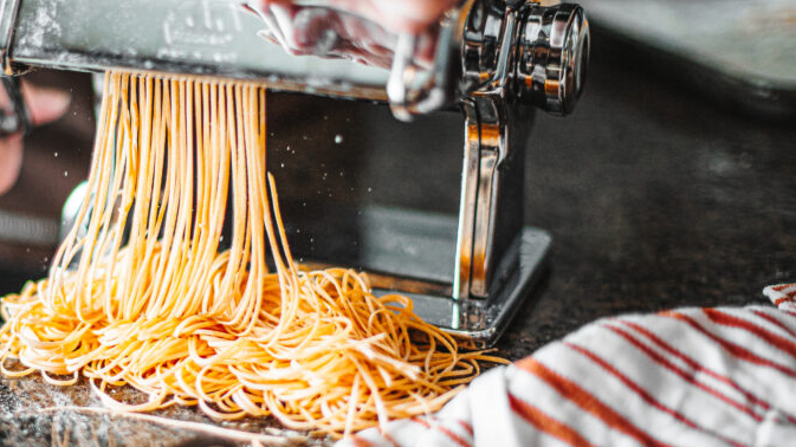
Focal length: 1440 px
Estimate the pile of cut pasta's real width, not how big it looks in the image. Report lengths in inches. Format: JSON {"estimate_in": 6.1}
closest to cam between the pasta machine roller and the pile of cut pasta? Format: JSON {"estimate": "pasta machine roller"}
